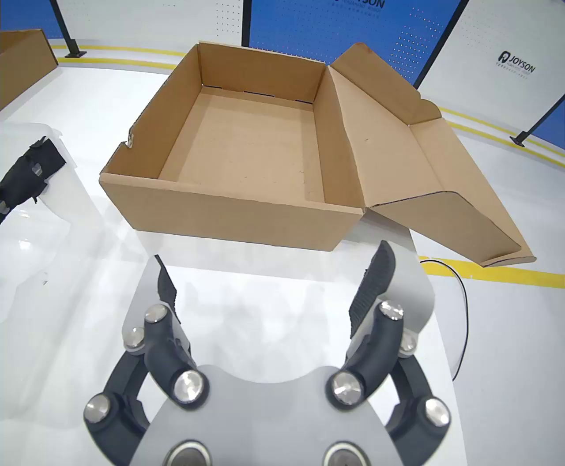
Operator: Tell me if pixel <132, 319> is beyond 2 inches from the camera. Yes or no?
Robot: Yes.
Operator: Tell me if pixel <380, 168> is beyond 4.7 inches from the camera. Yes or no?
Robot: Yes.
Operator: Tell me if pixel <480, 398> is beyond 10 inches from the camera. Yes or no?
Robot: Yes.
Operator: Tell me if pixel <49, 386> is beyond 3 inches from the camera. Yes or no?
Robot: Yes.
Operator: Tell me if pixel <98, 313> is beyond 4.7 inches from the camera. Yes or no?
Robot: Yes.
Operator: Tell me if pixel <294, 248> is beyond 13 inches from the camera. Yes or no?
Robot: No.
